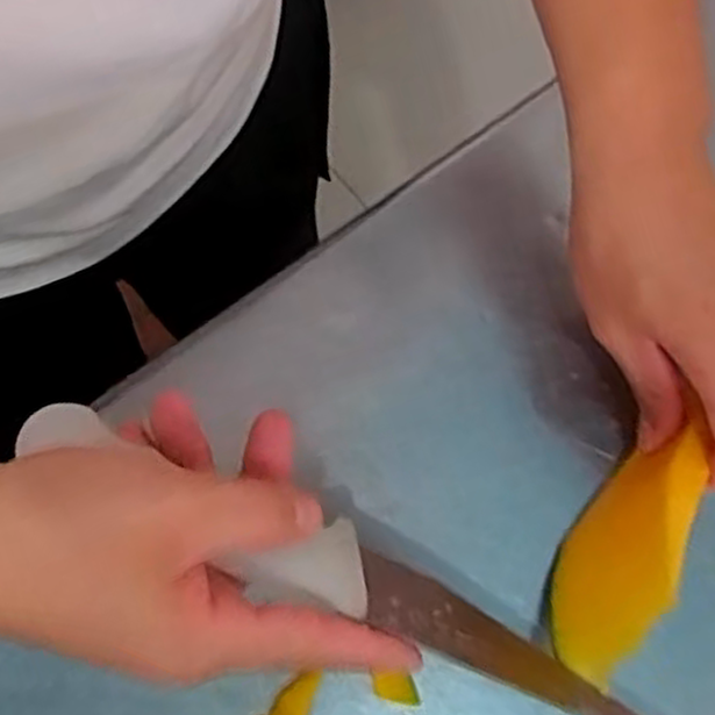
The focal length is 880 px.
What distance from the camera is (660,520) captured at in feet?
1.017

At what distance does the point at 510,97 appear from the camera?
141.0 centimetres

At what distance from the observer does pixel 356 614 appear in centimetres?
28.3

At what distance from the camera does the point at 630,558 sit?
31.4 cm

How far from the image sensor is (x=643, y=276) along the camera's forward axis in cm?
31.0

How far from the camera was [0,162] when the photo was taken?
0.312 meters

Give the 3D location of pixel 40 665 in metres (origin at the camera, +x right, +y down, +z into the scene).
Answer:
(-0.125, 0.121, 0.351)

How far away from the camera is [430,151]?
1417mm

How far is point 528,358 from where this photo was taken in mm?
399

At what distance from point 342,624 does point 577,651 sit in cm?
9.6

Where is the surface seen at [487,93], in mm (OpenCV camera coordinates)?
(210, -432, 1417)

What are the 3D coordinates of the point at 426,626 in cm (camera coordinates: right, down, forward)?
(2.2, 8.8, 29.7)

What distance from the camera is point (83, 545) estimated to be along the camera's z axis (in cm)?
23.3
